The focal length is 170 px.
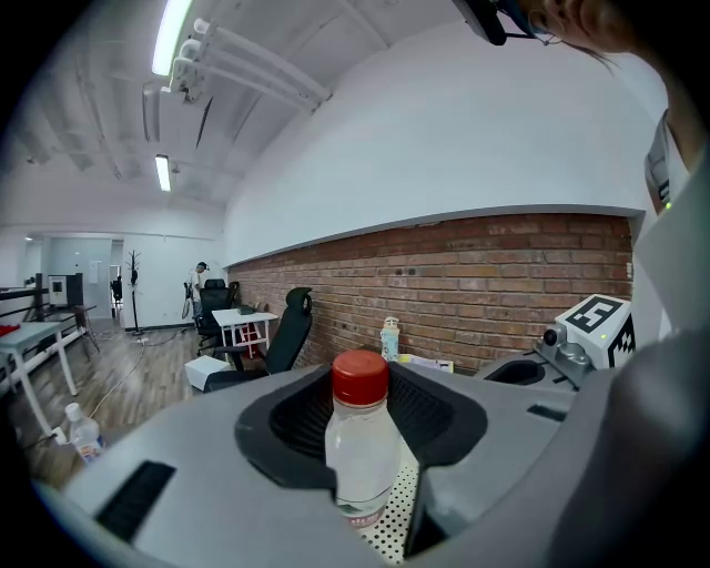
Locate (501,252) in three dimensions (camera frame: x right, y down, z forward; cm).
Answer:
(60.8, -12.7, 56.7)

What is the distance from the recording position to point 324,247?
4.067 feet

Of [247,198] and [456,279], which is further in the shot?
[247,198]

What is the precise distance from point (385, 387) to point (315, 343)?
1.34m

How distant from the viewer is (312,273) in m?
1.33

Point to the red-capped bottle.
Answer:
(359, 444)

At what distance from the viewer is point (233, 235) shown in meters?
2.72

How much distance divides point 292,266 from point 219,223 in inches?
148.11

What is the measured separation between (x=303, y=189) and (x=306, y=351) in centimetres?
138.0

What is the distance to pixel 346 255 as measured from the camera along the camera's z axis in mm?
1100

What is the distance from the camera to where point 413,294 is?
32.43 inches

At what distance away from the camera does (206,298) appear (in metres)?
2.21

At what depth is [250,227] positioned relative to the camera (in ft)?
6.67

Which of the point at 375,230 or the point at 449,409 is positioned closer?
the point at 449,409

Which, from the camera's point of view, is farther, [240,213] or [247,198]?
[240,213]

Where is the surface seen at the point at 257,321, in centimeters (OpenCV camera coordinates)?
(-100.6, 39.5, 155.5)

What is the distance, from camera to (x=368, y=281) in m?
0.99

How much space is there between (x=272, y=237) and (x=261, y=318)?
2.795ft
